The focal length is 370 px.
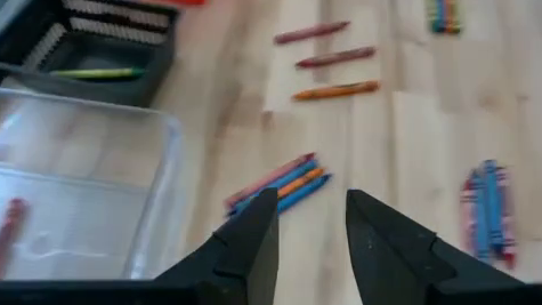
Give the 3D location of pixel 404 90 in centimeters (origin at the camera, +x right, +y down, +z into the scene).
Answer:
(14.0, -6.5, 38.2)

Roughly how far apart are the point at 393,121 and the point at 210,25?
233 millimetres

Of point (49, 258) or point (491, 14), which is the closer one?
point (49, 258)

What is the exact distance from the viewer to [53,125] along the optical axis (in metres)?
0.359

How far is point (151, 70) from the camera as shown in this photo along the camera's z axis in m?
0.337

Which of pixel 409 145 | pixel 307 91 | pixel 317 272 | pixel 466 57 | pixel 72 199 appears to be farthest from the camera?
pixel 466 57

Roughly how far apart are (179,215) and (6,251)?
0.453 ft

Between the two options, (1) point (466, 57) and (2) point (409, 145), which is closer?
(2) point (409, 145)

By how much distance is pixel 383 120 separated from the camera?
363mm

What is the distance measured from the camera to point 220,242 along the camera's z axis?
0.235 feet

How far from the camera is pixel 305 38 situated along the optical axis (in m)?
0.416

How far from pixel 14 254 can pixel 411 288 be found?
0.333 meters

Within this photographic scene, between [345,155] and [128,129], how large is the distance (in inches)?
8.20

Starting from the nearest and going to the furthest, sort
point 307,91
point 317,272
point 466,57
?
point 317,272, point 307,91, point 466,57

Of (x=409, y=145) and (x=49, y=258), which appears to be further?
(x=409, y=145)

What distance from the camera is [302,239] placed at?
1.007ft

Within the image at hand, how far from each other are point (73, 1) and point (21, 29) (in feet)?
0.187

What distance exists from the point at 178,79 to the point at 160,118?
50mm

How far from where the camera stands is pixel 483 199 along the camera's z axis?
32.0 cm

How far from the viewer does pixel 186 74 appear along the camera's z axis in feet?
1.281

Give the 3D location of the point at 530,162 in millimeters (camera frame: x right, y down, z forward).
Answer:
(245, 10, 341)

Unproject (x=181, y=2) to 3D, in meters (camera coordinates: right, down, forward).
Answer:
(-0.108, -0.181, 0.443)

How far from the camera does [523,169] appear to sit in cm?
33.8
